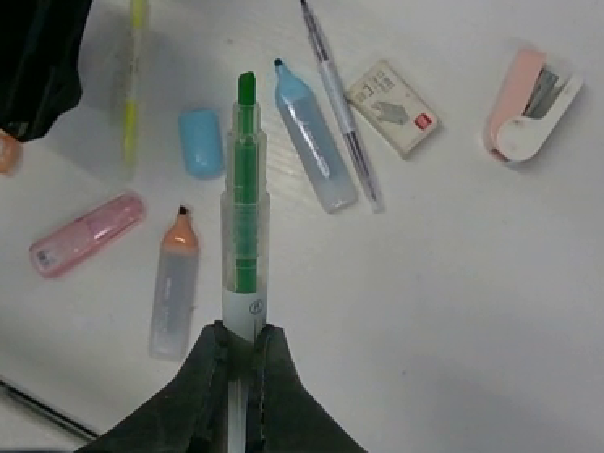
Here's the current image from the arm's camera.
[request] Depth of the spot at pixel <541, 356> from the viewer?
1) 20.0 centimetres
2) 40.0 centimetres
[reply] 2
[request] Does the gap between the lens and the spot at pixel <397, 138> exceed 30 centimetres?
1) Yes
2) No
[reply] 1
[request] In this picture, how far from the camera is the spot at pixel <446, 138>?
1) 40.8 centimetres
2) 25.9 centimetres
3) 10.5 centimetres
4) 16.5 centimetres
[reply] 1
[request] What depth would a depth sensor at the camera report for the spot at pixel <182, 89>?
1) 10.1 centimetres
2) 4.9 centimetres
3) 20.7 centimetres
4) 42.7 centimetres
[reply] 4
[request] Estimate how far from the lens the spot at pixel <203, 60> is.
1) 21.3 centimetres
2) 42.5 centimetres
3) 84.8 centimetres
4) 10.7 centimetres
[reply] 2
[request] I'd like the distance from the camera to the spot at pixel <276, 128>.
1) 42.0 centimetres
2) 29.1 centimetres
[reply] 1
